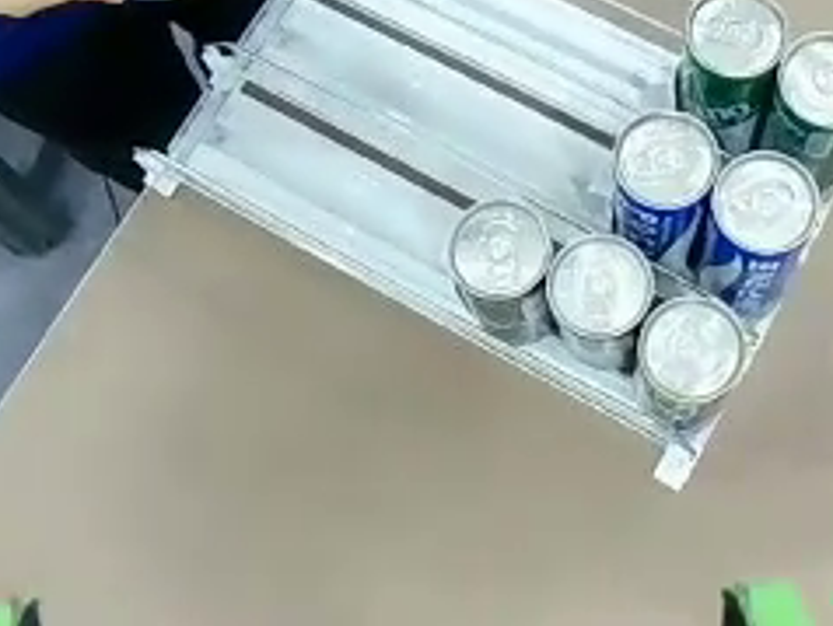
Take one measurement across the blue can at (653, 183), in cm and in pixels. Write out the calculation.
Real size ~ 4.5 cm
Edge pixels: (615, 172), (705, 199)
Apparent size = sqrt((705 - 615)**2 + (199 - 172)**2) = 94 px
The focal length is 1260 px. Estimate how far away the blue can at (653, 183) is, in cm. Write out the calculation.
Distance from the camera = focal length * real size / apparent size = 1260 * 4.5 / 94 = 60.3 cm
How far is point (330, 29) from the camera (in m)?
0.80
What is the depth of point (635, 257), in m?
0.60
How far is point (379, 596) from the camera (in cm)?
69.7
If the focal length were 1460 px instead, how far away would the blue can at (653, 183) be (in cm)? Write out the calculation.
Distance from the camera = focal length * real size / apparent size = 1460 * 4.5 / 94 = 69.9 cm
